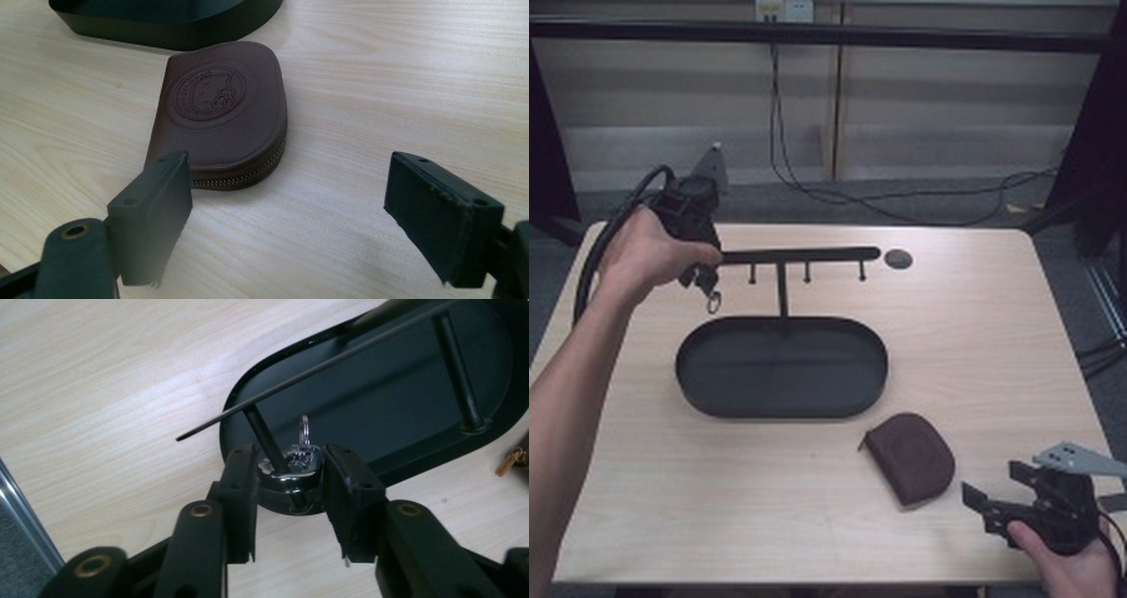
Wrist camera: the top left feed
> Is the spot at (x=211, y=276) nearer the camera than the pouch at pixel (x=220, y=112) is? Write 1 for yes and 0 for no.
1
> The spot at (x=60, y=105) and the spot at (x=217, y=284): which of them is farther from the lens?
the spot at (x=60, y=105)
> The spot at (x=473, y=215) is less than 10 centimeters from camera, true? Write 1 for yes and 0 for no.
1
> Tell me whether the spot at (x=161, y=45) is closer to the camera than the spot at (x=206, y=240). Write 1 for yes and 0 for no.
0
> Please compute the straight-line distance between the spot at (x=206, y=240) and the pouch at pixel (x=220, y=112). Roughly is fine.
8 centimeters
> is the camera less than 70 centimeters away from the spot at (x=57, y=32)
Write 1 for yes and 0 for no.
1
